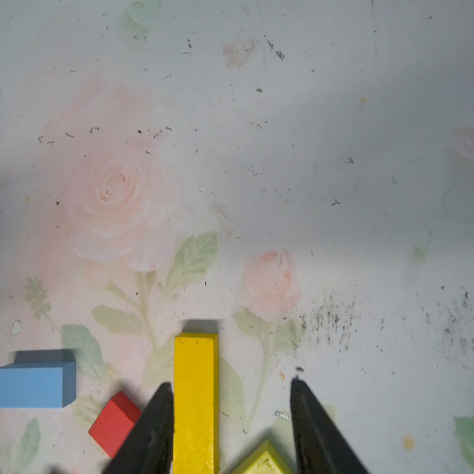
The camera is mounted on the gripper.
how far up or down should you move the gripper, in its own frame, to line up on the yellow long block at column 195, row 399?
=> 4.0 in down.
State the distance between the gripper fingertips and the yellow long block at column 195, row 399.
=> 4.8 in.
